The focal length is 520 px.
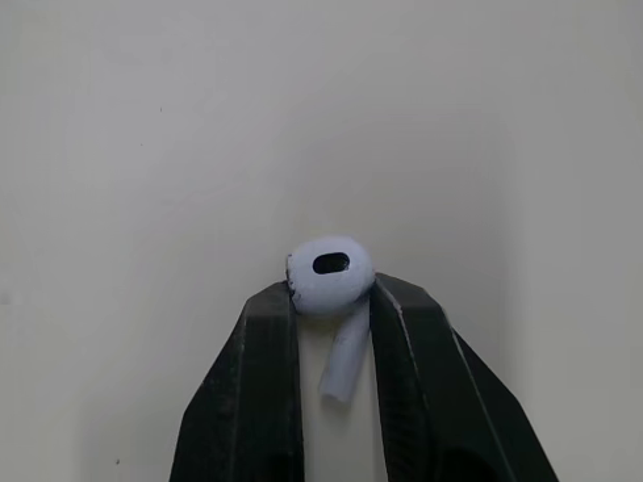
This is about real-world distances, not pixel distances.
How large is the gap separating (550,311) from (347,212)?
4.6cm

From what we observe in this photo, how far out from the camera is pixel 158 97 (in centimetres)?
10.2

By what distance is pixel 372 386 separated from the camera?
95mm

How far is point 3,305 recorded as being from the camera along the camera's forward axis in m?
0.095

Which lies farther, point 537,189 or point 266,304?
point 537,189

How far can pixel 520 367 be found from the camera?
10.3 centimetres

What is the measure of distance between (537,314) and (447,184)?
3.2cm

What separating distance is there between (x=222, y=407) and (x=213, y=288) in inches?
1.41

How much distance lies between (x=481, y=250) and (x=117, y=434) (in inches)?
3.13

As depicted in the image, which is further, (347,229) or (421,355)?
(347,229)

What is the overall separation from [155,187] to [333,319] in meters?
0.043

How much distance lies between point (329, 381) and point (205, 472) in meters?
0.037

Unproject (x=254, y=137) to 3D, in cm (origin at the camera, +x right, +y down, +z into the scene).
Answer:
(-1.4, -2.1, 10.3)

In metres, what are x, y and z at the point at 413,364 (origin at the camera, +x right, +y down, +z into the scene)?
(0.012, 0.017, 0.070)

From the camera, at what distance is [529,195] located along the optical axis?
108mm

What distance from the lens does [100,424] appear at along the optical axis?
0.309 ft

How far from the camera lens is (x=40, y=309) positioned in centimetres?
9.6

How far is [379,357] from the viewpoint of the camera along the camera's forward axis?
0.284 ft

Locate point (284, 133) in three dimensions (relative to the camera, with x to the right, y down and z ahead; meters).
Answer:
(-0.007, -0.022, 0.103)

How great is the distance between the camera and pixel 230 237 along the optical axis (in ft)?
0.328

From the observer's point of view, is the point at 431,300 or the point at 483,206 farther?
the point at 483,206
